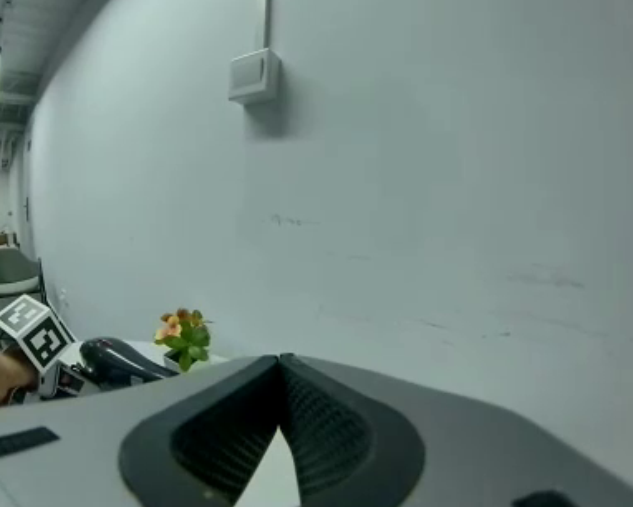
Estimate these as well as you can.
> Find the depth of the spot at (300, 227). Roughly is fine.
Close to 0.43 m.
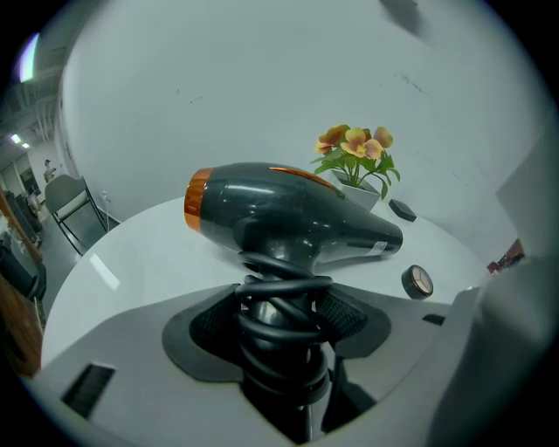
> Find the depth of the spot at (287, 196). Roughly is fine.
Close to 0.08 m.
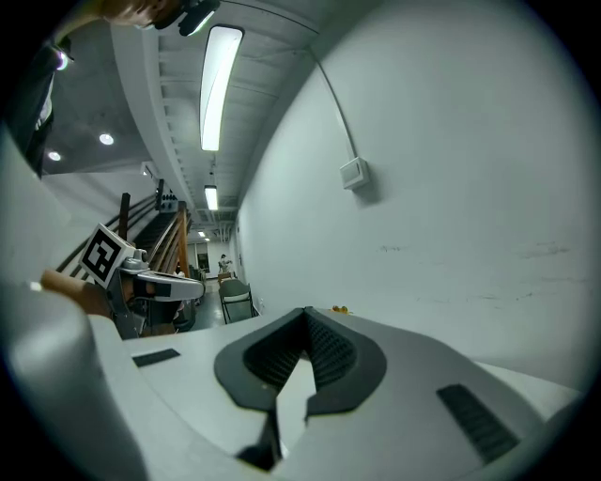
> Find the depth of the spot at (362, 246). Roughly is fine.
Close to 0.48 m.
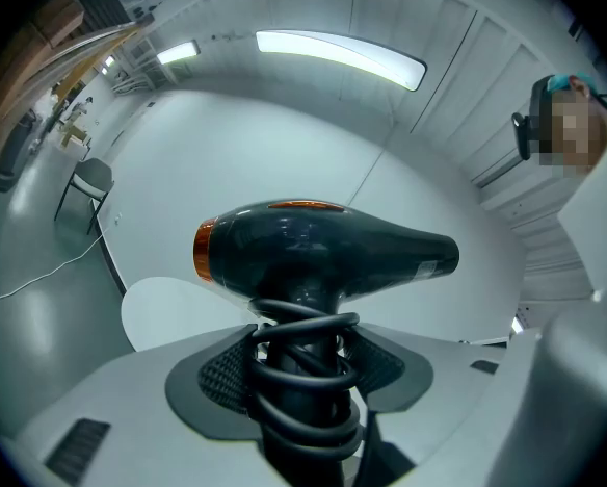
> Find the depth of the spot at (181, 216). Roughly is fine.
Close to 0.92 m.
